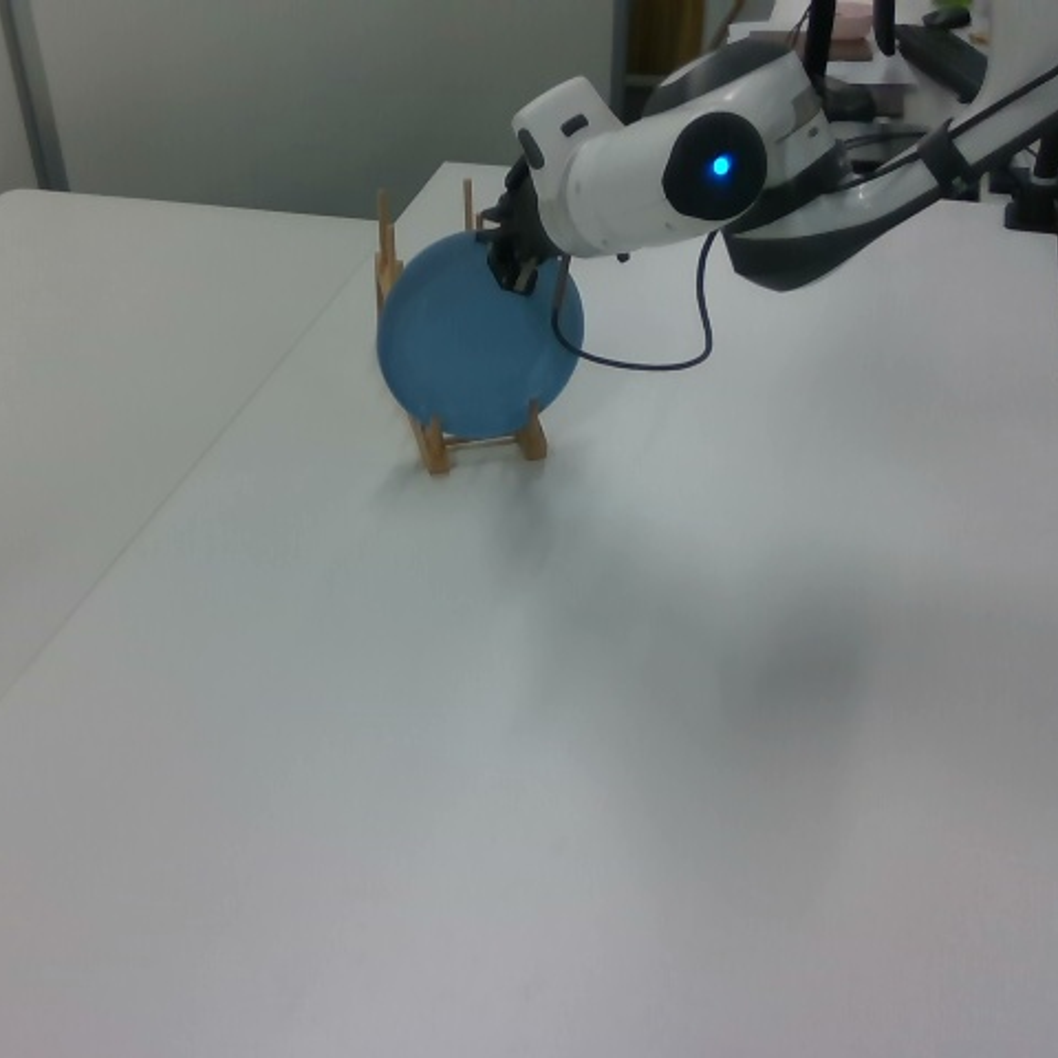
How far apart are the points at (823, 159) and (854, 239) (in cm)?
6.0
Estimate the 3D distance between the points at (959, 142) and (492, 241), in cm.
39.4
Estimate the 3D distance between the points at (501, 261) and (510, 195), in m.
0.057
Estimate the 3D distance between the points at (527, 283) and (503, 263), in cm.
2.9
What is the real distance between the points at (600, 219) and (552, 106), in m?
0.101
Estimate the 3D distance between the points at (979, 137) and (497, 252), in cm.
39.8
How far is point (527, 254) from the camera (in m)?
1.110
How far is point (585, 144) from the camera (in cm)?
99.4
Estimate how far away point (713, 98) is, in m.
0.910
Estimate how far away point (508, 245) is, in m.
1.172
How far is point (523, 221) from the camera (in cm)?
107.5
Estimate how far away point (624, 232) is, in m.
0.952
